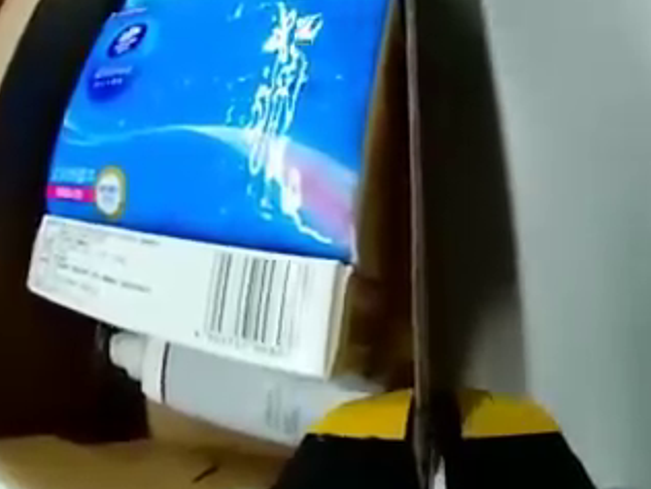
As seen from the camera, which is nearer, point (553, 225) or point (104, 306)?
point (104, 306)

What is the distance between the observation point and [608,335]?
0.139m

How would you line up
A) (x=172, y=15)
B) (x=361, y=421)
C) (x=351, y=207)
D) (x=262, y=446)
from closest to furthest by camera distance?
(x=361, y=421), (x=351, y=207), (x=172, y=15), (x=262, y=446)

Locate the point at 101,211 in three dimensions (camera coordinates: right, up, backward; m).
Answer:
(-0.079, 0.009, -0.137)

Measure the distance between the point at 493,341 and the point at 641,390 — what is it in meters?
0.066

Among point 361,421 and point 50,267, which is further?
point 50,267

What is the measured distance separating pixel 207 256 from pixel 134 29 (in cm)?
11.3

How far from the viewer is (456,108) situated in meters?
0.174

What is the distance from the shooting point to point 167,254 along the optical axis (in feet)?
0.387

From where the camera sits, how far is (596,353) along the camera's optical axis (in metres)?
0.139

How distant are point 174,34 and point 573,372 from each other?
0.657 feet

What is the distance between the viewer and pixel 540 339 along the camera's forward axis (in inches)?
5.78

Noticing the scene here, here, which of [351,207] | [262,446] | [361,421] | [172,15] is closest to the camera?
[361,421]

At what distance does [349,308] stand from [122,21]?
16.0 cm

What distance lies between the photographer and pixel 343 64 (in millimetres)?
124

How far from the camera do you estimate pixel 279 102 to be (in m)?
0.126

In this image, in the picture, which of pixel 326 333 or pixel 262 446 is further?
pixel 262 446

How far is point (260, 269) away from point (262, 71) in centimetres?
6.4

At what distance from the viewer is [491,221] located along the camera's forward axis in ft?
0.528

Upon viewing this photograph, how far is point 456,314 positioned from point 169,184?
0.111 meters

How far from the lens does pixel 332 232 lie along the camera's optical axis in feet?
0.376

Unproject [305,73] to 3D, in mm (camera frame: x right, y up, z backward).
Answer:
(-7, 52, -126)

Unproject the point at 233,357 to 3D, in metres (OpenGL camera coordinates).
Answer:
(-0.024, -0.028, -0.106)
